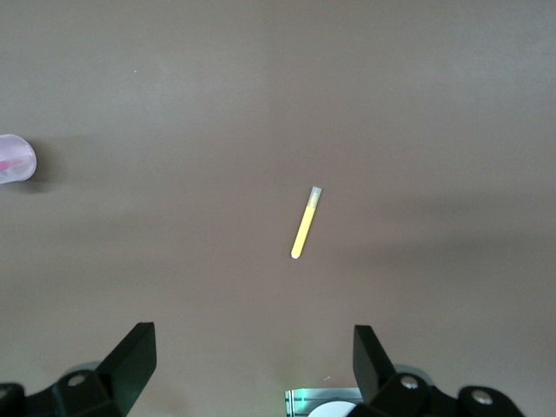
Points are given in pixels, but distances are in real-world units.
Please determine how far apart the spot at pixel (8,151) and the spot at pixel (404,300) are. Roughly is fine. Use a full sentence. Going straight from the spot at pixel (8,151) to the spot at pixel (404,300) covers 73 centimetres.
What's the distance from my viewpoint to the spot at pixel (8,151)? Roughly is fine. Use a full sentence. Looking through the camera, the spot at pixel (8,151) is about 55 centimetres away.
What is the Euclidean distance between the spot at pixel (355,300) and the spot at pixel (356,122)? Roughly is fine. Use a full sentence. Going straight from the spot at pixel (355,300) to the spot at pixel (356,122) covers 32 centimetres.
